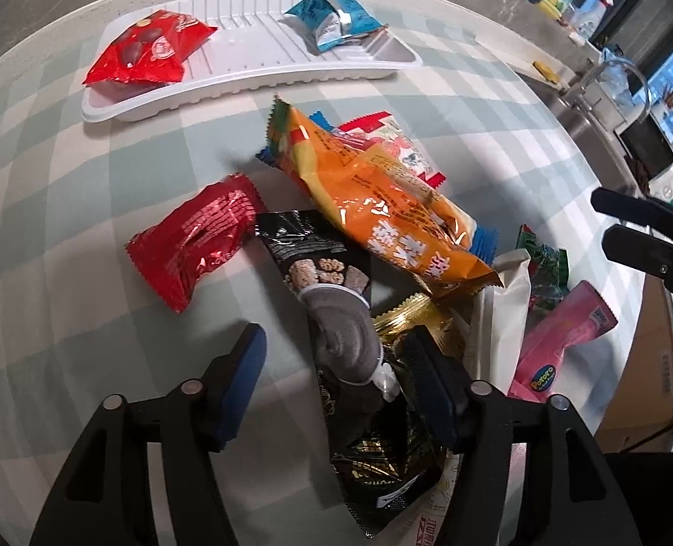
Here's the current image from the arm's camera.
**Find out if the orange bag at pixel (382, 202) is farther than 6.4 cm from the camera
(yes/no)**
yes

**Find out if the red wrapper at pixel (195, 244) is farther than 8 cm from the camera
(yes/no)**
yes

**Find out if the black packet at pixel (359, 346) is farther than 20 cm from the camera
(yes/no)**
no

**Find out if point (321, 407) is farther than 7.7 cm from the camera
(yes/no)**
yes

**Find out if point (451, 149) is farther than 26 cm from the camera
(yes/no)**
no

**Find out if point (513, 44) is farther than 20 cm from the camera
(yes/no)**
yes

